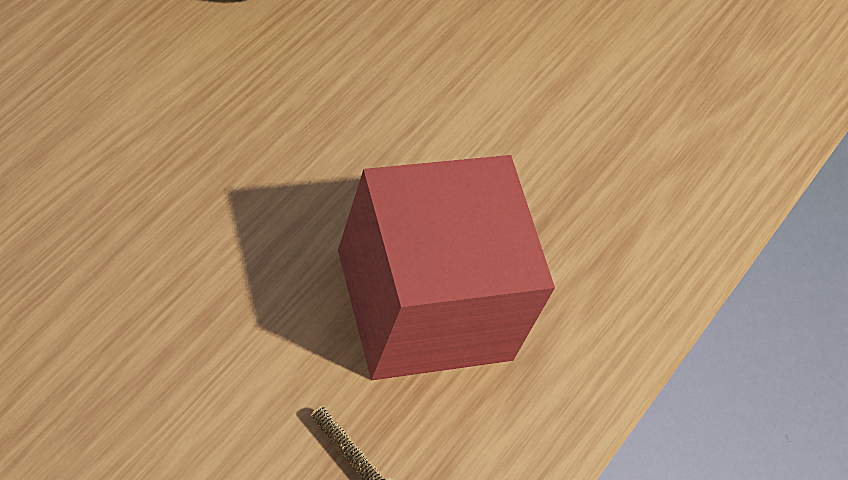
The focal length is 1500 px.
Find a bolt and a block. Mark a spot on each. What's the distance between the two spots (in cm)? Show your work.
Bolt: at (345, 445), depth ≈ 49.7 cm
Block: at (442, 265), depth ≈ 48.7 cm
Gap across the image ≈ 6.8 cm
Depth gap = 49.7 − 48.7 = 1.0 cm
Distance = √(gap across the image² + depth gap²) = √(6.8² + 1.0²) = 6.9 cm
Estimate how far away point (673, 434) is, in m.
1.28
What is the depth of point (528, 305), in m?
0.50
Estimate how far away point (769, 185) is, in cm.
60.3
